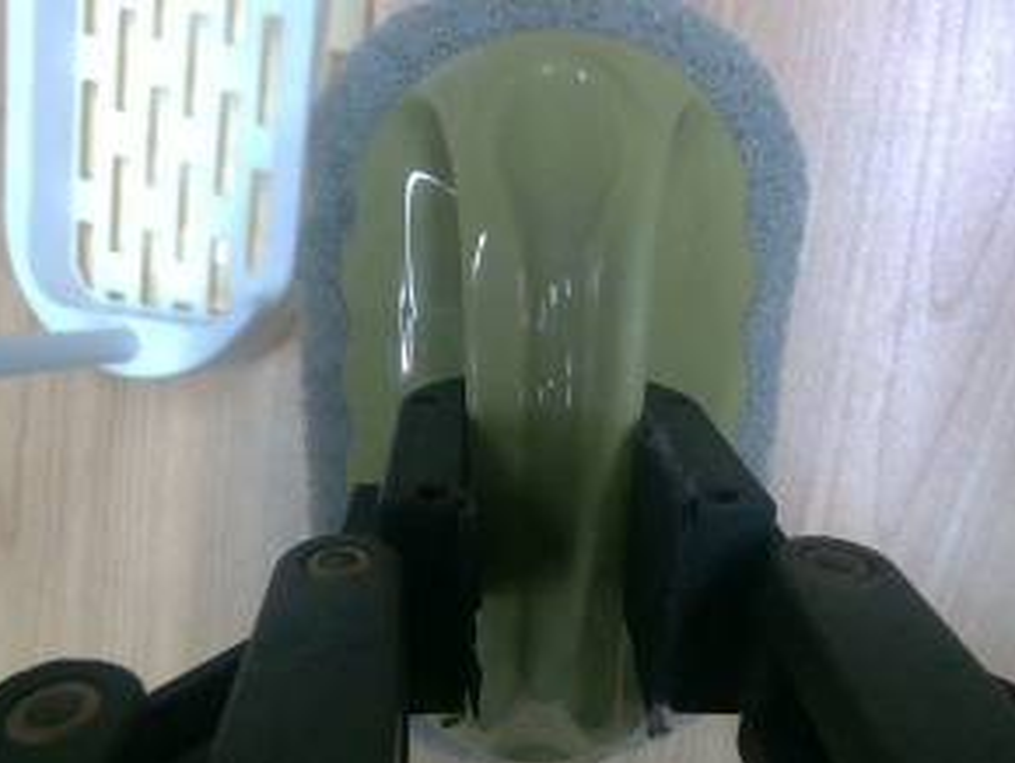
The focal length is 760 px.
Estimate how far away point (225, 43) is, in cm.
16.7
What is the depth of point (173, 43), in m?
0.169
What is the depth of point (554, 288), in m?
0.092
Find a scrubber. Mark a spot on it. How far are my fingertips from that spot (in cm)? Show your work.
Where the fingertips would meet: pixel (537, 470), depth: about 11.4 cm
Scrubber: pixel (558, 201), depth: about 9.1 cm
Ahead = object depth - fingertip depth = 9.1 - 11.4 = -2.3 cm
Right of the fingertips: about 0.1 cm
Down from the fingertips: about -3.4 cm
Total distance = sqrt(ahead^2 + right^2 + down^2) = sqrt((-2.3)^2 + 0.1^2 + (-3.4)^2) = 4.1 cm
